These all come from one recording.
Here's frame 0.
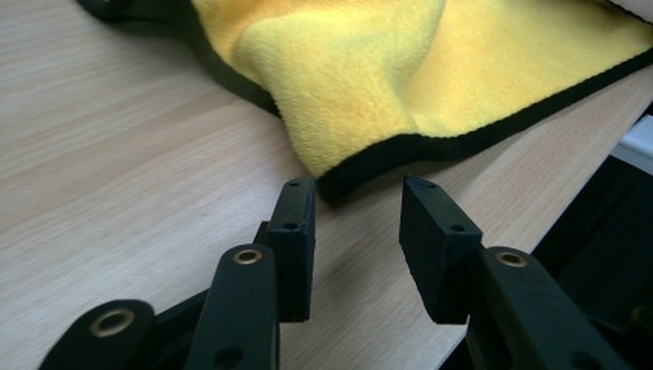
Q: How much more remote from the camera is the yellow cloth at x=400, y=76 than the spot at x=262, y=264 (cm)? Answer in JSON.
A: {"value_cm": 10.0}
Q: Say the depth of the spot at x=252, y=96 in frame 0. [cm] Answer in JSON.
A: {"value_cm": 16.8}
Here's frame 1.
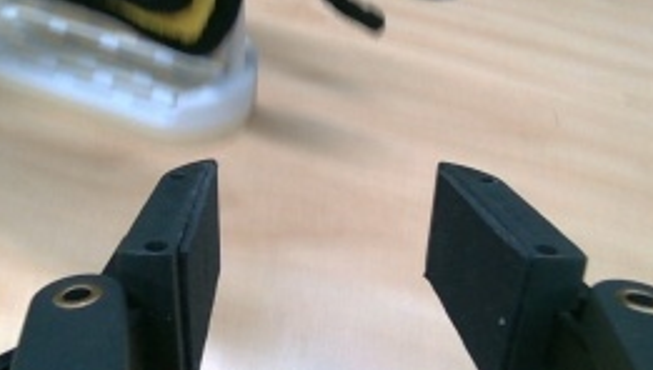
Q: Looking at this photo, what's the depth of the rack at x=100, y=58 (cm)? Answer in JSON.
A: {"value_cm": 25.2}
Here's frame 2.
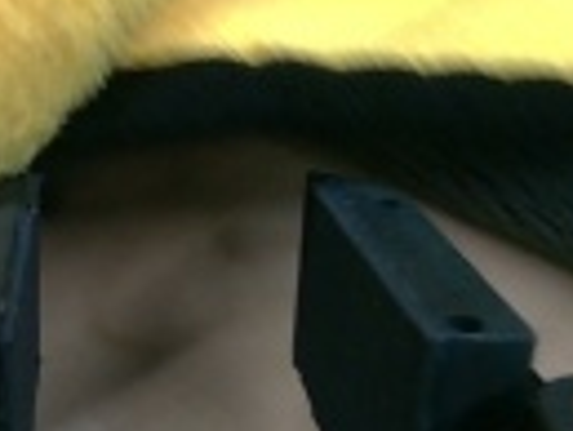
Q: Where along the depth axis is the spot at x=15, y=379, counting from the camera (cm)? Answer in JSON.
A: {"value_cm": 7.3}
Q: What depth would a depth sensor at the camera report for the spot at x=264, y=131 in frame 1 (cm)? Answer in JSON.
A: {"value_cm": 24.6}
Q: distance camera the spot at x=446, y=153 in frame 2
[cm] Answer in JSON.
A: {"value_cm": 15.1}
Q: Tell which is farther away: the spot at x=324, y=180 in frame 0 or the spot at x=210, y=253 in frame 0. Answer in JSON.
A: {"value": "spot at x=324, y=180 in frame 0"}
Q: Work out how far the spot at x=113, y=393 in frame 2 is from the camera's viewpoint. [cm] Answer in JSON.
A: {"value_cm": 11.9}
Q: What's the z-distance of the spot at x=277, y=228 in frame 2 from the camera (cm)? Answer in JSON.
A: {"value_cm": 13.6}
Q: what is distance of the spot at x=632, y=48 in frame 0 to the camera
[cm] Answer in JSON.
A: {"value_cm": 24.4}
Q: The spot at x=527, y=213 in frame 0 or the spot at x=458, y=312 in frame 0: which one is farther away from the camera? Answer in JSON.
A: {"value": "spot at x=527, y=213 in frame 0"}
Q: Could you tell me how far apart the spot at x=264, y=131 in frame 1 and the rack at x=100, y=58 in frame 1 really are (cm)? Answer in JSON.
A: {"value_cm": 8.7}
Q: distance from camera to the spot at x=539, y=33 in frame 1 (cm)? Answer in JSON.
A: {"value_cm": 34.9}
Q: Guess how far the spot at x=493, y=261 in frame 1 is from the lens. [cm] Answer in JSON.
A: {"value_cm": 8.2}
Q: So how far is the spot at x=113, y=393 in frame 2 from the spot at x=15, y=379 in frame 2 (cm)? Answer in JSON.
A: {"value_cm": 4.6}
